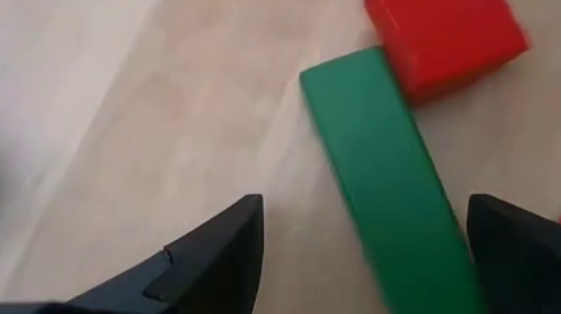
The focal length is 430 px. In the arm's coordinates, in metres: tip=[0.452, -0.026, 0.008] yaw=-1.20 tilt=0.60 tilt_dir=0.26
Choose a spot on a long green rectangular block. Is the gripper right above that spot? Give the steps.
Long green rectangular block: at (393, 190)
Going straight down, the gripper lands at: (363, 220)
Gap right in the image ≈ 0.007 m
Gap up in the image ≈ 0.007 m
Image right, in the arm's axes = (cos(yaw), sin(yaw)) = (cos(-1.20), sin(-1.20)) = (0.362, -0.932)
Image up, in the arm's axes = (-sin(yaw), cos(yaw)) = (0.932, 0.362)
Move = gap right × image right + gap up × image up = 0.007 × (0.362, -0.932) + 0.007 × (0.932, 0.362) = (0.009, -0.004) m
Goal = tip + move = (0.452, -0.026) + (0.009, -0.004) = (0.461, -0.030) m
Distance to move = √(0.009² + (-0.004)²) = 0.010 m
Lined up (within 0.02 m)? 0.010 < 0.02, so yes
